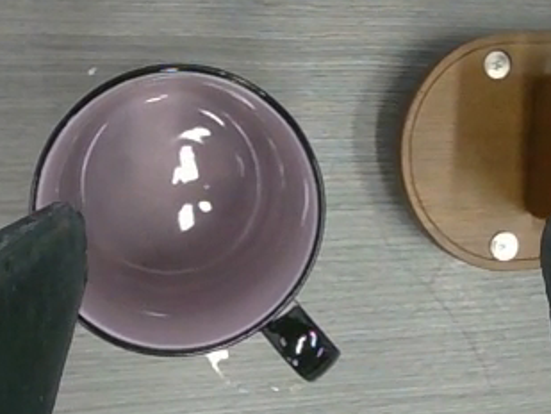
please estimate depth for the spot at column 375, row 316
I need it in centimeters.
34.4
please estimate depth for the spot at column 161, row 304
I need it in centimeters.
26.3
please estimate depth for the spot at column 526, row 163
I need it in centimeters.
31.8
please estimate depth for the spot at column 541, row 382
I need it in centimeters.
36.3
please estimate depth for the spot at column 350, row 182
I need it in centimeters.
33.3
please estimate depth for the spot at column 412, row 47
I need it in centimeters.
33.0
